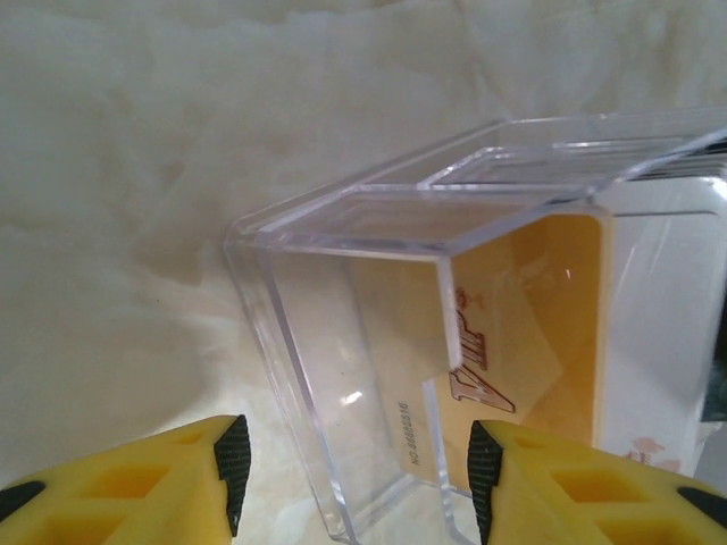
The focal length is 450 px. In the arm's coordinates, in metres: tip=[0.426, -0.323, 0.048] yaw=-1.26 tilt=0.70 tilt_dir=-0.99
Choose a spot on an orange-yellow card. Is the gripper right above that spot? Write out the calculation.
Orange-yellow card: at (533, 329)
Spot straight below the gripper: (289, 384)
Error right in the picture: about 0.030 m
Error up in the picture: about 0.023 m
Picture right, in the arm's axes = (cos(yaw), sin(yaw)) = (cos(-1.26), sin(-1.26)) = (0.306, -0.952)
Picture up, in the arm's axes = (-sin(yaw), cos(yaw)) = (0.952, 0.306)
Move = error right * picture right + error up * picture up = 0.030 * (0.306, -0.952) + 0.023 * (0.952, 0.306) = (0.031, -0.022) m
New position = tip + move = (0.426, -0.323) + (0.031, -0.022) = (0.457, -0.345) m
Length of the move = sqrt(0.031^2 + (-0.022)^2) = 0.038 m
Lined up (within 0.02 m)? 0.038 >= 0.02, so no
